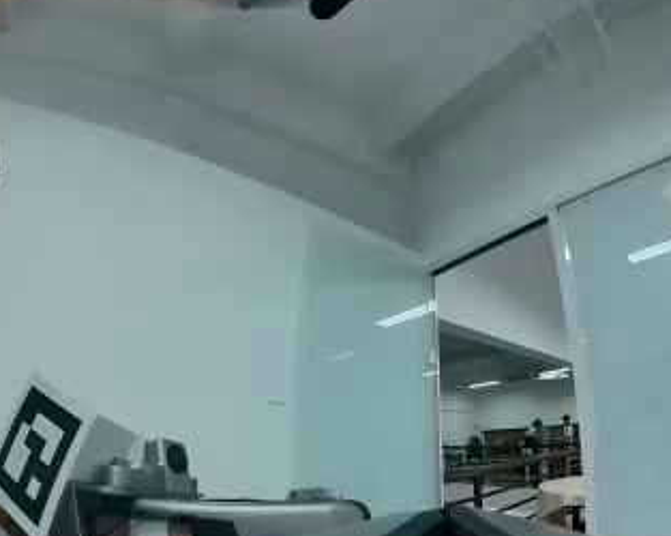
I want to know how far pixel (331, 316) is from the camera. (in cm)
roughly 163cm
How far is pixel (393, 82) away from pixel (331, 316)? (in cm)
roughly 165cm
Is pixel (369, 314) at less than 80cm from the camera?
no
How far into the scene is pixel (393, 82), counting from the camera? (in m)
roughly 2.20m
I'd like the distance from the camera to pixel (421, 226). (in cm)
roughly 234cm
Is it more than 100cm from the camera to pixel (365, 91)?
yes
